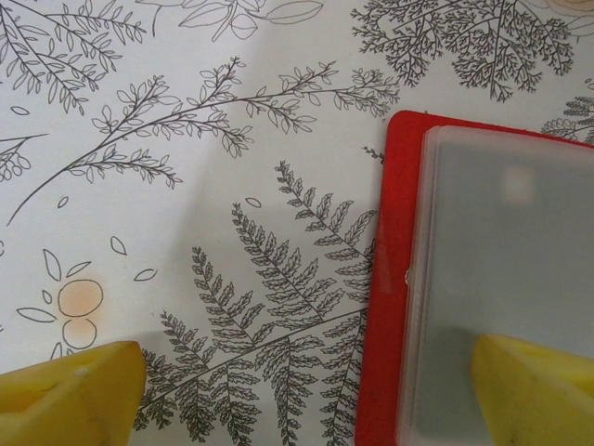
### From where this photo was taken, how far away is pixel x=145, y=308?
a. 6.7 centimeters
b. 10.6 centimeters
b. 10.6 centimeters

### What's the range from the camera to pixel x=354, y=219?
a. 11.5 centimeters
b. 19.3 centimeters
a. 11.5 centimeters

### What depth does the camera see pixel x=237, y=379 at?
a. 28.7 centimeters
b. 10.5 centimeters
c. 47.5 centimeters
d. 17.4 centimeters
b. 10.5 centimeters

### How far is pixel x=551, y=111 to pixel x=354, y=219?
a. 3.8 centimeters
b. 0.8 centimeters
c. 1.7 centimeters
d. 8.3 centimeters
d. 8.3 centimeters

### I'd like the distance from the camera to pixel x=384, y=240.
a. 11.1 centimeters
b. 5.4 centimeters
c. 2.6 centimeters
a. 11.1 centimeters

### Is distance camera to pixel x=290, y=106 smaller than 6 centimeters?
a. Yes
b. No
b. No

